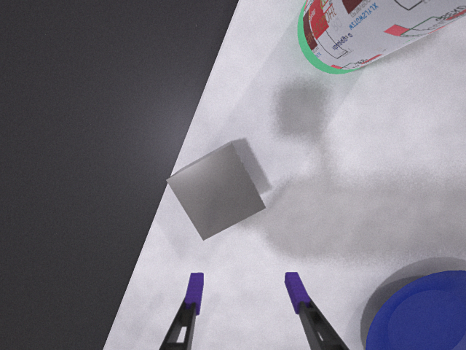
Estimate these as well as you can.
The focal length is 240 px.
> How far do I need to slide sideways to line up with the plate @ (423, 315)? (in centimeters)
right: 18.0
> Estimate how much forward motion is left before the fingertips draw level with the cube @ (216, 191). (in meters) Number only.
0.039
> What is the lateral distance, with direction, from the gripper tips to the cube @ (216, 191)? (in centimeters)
left: 1.6
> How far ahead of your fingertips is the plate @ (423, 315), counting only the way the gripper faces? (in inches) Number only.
3.0
